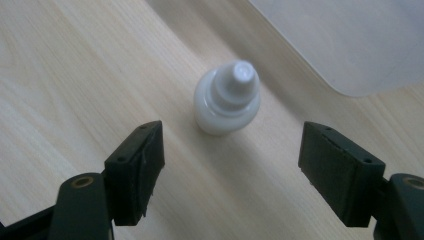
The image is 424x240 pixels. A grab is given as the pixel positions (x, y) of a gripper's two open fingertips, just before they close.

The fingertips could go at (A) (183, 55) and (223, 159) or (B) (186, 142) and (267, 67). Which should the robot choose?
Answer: B

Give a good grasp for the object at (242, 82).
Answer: [[182, 130], [266, 71]]

